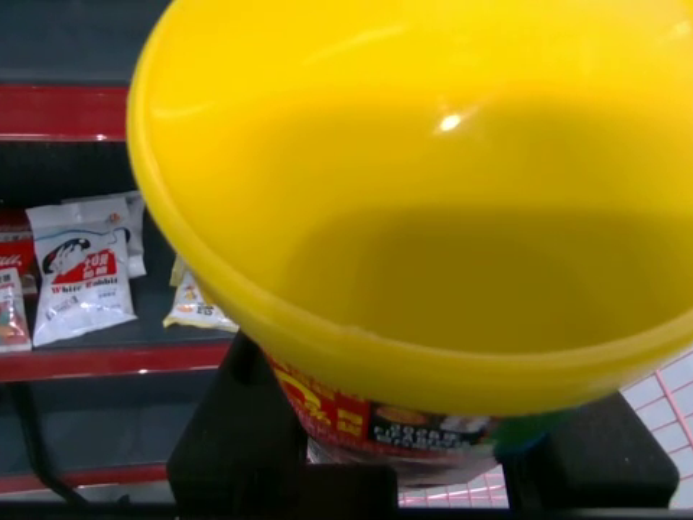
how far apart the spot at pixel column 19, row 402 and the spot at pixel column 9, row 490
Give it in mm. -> about 161 mm
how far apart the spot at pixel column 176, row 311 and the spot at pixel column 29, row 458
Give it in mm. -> about 538 mm
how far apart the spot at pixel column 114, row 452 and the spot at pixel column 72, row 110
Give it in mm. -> about 803 mm
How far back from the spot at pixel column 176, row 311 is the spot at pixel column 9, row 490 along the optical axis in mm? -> about 237 mm
